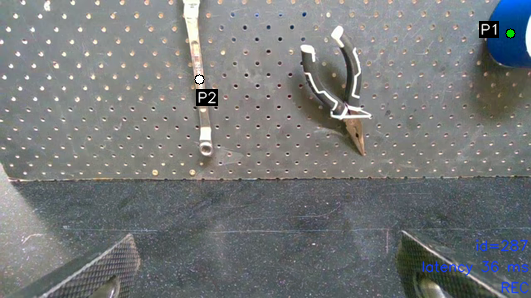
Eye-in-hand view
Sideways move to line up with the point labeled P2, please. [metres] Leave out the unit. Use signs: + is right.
-0.087

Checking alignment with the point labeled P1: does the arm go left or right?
right

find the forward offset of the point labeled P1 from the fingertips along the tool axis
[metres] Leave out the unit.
0.247

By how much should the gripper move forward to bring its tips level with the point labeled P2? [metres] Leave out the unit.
0.246

